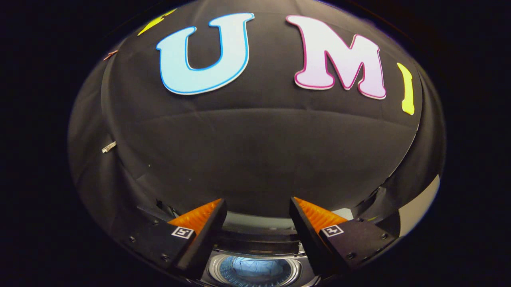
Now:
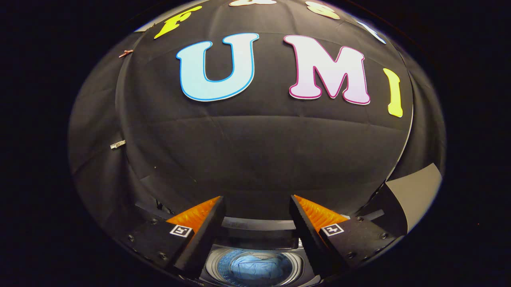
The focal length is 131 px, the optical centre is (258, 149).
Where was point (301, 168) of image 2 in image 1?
[305, 167]
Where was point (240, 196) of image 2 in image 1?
[239, 194]
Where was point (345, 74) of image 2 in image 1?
[362, 63]
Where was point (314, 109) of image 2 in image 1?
[324, 101]
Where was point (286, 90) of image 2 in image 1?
[290, 77]
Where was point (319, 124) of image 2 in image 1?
[329, 120]
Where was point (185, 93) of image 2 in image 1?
[167, 86]
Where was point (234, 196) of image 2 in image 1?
[233, 194]
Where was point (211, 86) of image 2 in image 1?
[195, 75]
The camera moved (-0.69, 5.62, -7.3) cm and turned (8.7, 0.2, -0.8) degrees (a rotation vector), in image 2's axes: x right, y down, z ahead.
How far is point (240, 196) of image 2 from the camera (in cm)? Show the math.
In image 1: (239, 194)
Lens distortion: too large to triangulate
Depth ≈ 60.9 cm
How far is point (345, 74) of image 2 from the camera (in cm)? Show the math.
In image 1: (362, 63)
Lens distortion: too large to triangulate
Depth ≈ 31.6 cm
